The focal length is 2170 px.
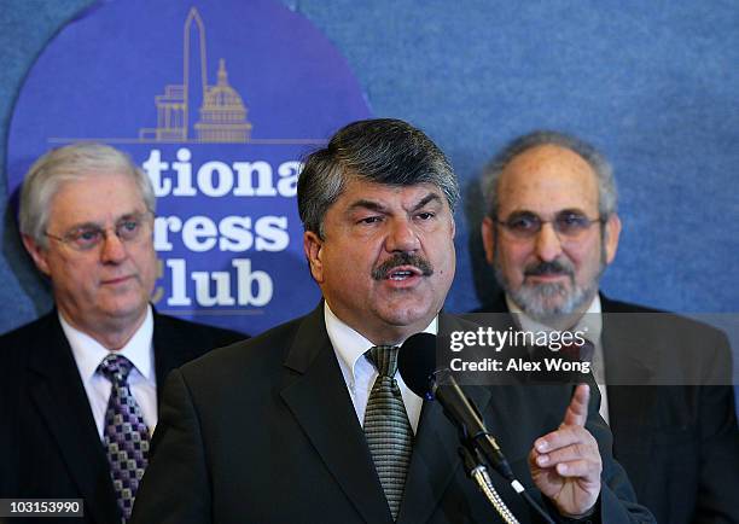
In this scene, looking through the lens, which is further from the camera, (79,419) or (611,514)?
(79,419)

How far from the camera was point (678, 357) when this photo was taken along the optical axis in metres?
6.72

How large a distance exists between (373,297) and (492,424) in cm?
36

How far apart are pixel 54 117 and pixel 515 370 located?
2.19 metres

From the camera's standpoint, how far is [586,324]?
22.3 feet

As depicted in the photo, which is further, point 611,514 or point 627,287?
point 627,287

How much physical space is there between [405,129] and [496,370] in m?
0.75

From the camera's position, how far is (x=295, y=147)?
685 centimetres

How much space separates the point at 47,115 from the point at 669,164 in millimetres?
2003

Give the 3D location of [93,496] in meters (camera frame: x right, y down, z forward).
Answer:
(-0.76, 0.65, 6.01)

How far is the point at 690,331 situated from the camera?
6.88 meters

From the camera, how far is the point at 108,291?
6.38 m

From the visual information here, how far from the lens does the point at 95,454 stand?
6.09 metres

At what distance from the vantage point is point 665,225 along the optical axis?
278 inches

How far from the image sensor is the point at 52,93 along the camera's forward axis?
671 centimetres

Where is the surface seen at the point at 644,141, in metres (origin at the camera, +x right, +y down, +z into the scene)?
(0.89, -0.39, 7.04)

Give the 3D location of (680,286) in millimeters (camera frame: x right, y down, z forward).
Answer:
(1012, 81, 7074)

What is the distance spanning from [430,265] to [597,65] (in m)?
2.73

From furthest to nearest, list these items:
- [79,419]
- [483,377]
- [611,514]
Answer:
[79,419]
[483,377]
[611,514]

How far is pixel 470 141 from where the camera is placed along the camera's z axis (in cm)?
701

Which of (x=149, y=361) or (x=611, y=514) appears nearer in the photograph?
(x=611, y=514)

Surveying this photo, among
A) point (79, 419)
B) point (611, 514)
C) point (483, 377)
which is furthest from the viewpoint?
point (79, 419)

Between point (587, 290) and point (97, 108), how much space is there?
1622 mm
